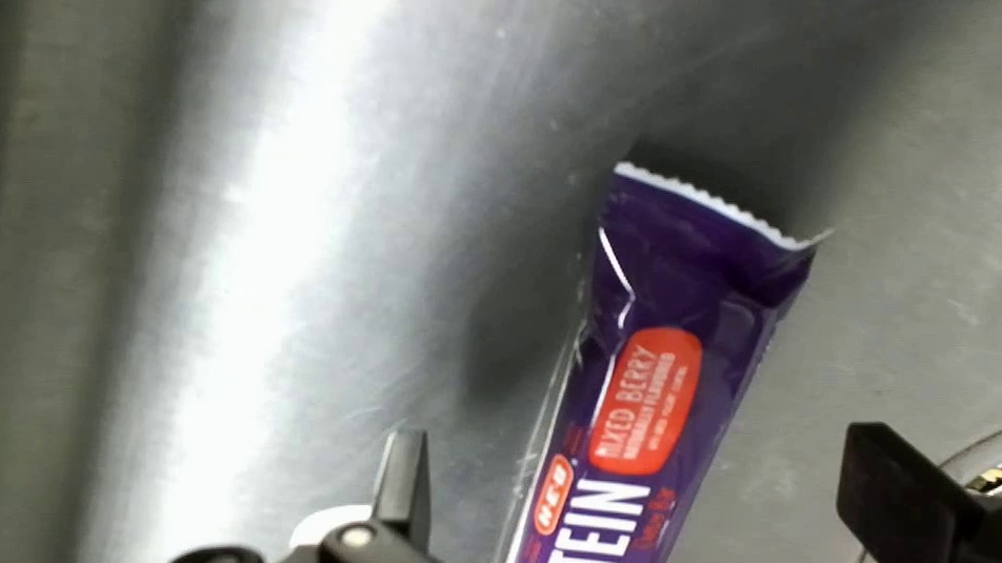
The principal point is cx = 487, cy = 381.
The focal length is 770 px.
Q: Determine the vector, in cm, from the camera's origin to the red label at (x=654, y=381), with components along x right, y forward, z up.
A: (3.4, 15.6, -0.1)
